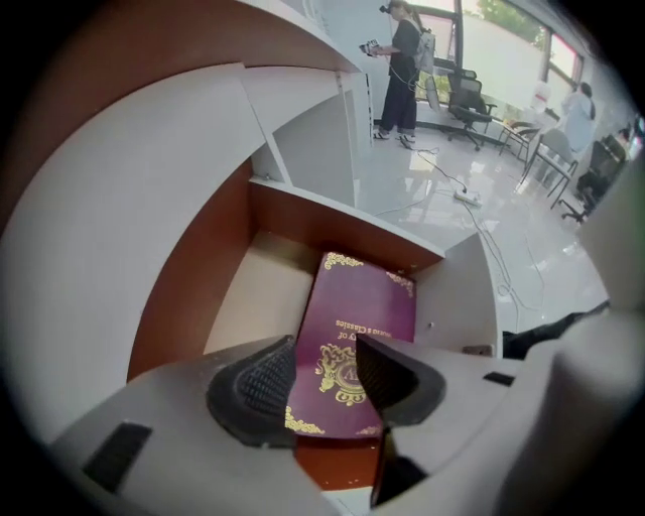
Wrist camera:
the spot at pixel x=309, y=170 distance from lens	66.1 cm
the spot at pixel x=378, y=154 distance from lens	124.8 cm
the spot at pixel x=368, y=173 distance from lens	109.8 cm
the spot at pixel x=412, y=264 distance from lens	20.7 cm
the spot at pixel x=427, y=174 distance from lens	99.9 cm
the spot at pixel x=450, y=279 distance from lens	16.5 cm
